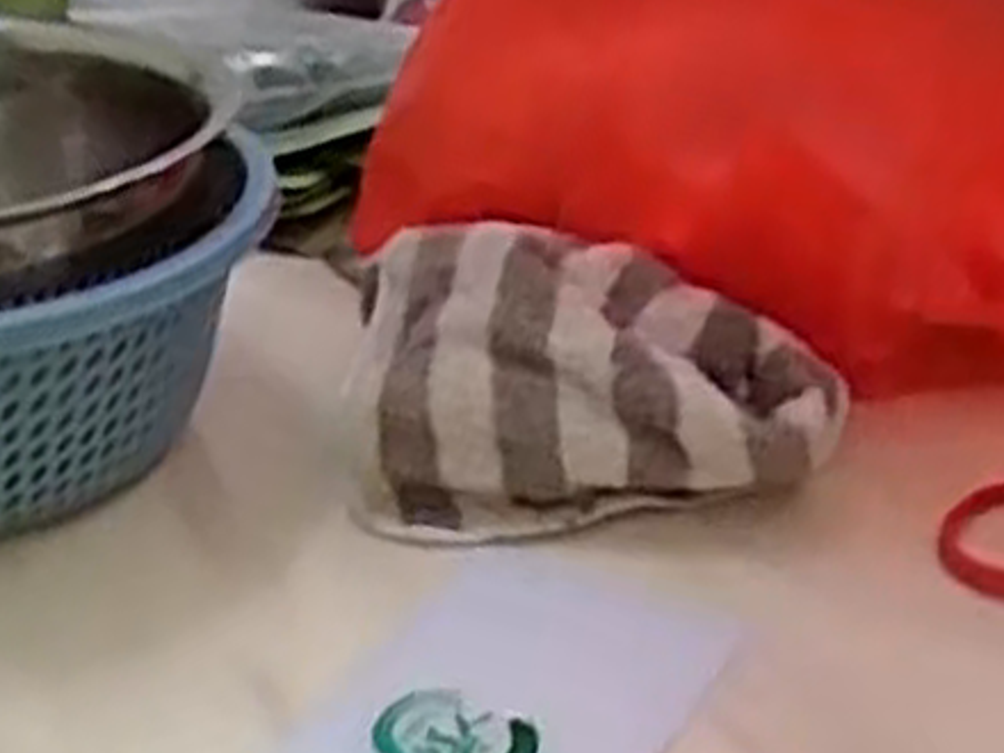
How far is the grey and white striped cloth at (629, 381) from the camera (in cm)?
75.4
